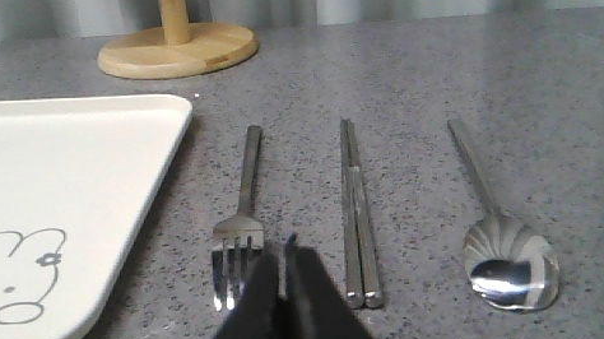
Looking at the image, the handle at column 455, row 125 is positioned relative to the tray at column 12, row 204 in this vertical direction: up.
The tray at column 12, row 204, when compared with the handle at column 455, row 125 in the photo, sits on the left.
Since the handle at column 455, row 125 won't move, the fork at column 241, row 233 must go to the right in the image to meet it.
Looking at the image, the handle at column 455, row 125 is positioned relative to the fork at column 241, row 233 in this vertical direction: up.
